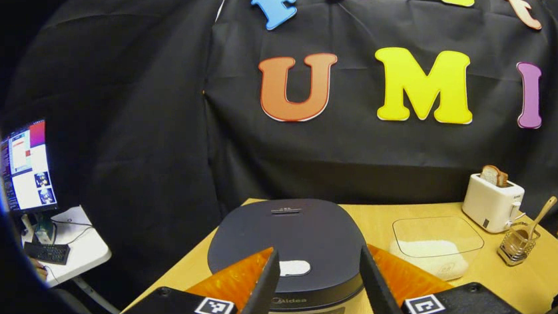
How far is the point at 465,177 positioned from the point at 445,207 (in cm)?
14.8

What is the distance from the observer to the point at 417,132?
1.893 feet

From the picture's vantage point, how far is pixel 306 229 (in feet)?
0.903

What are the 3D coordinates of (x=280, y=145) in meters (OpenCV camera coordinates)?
(0.005, -0.047, 0.783)

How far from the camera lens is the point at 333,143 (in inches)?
27.97

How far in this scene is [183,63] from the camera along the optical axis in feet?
2.636

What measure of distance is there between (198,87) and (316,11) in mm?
623

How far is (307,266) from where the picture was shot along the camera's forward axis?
0.195 metres

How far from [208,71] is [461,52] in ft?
3.387

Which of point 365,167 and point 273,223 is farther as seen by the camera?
point 365,167

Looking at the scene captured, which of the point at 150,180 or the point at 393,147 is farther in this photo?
the point at 150,180

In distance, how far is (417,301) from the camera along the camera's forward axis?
52mm

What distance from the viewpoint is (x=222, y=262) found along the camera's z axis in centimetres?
21.0

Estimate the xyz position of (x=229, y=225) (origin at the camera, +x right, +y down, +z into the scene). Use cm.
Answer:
(-8.0, 11.6, 30.4)

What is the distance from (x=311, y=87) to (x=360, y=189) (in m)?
0.458

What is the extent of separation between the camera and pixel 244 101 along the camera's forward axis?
83.1 centimetres

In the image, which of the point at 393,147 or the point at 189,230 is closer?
the point at 393,147
